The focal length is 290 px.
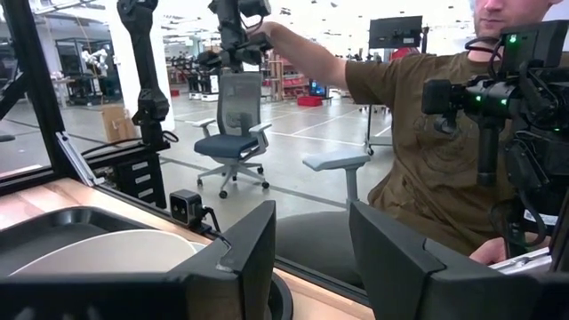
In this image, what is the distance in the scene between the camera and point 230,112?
2.433 meters

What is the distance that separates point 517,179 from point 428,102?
0.480 feet

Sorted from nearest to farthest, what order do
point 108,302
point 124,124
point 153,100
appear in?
point 108,302
point 153,100
point 124,124

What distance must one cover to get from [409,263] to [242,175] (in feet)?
8.749

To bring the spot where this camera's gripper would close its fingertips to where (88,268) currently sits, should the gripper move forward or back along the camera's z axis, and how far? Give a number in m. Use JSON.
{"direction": "forward", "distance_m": 0.191}

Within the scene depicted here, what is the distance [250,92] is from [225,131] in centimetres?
39.4

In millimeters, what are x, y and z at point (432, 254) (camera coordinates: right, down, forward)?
(33, 21, 64)

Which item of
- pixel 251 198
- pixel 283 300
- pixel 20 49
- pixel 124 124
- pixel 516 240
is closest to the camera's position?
pixel 283 300

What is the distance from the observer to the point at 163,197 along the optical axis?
0.879m

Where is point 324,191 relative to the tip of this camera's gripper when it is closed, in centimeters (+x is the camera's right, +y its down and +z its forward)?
(30.5, 22.0, 228.9)

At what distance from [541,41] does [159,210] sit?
23.83 inches

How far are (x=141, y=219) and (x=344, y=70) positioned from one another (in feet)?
1.776

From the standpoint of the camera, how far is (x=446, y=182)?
0.580m

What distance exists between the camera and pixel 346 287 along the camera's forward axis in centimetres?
33.9

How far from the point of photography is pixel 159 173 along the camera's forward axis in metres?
0.863

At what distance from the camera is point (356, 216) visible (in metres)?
0.098

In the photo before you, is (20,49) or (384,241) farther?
(20,49)

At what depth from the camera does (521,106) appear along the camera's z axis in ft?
1.107

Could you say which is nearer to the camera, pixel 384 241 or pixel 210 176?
pixel 384 241

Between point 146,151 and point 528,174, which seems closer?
point 528,174

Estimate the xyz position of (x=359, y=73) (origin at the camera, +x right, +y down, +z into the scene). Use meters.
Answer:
(0.173, -0.213, 0.685)

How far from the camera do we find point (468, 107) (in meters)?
0.391

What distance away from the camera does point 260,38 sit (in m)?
0.619

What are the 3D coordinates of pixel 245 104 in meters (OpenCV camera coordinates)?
(-0.346, -0.491, 2.424)

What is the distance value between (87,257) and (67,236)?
197 millimetres

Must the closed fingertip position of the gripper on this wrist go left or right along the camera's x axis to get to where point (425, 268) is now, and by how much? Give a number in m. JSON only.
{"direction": "right", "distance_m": 0.019}

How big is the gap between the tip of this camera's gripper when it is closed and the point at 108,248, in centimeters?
29.2
